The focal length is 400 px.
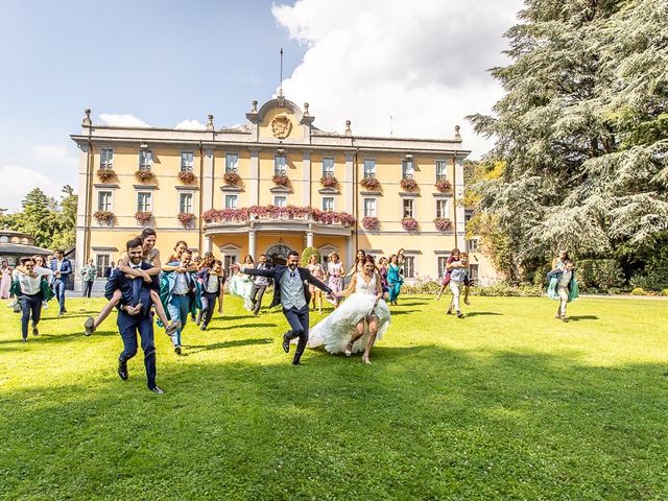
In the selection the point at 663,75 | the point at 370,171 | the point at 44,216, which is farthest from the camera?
the point at 44,216

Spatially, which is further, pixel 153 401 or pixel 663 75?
pixel 663 75

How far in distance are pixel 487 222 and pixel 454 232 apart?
349 centimetres

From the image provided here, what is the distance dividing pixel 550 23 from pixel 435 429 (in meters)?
27.0

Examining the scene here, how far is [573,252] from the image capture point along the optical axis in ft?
72.9

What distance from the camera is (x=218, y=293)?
36.8ft

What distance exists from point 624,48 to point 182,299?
79.7 feet

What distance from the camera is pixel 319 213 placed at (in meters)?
28.8

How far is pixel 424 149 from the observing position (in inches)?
1259

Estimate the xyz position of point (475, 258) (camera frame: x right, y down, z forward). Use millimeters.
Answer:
(12014, 665, 34250)

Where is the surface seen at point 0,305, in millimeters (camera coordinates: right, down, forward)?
(-13001, 2136, 15719)

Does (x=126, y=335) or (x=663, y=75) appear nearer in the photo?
(x=126, y=335)

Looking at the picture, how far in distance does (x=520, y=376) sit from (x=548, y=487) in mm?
3218

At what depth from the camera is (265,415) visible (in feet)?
15.1

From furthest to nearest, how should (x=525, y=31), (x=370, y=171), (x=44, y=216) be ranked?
1. (x=44, y=216)
2. (x=370, y=171)
3. (x=525, y=31)

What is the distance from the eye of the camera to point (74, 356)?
7402 mm

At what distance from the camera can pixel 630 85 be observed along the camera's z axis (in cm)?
1939

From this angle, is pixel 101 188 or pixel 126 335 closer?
pixel 126 335

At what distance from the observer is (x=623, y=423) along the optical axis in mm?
4586

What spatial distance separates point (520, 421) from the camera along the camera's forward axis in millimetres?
4613

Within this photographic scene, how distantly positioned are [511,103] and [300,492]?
27863mm

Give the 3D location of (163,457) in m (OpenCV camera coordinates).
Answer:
(-1.56, 1.90, 3.70)

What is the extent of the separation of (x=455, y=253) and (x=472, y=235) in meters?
22.9
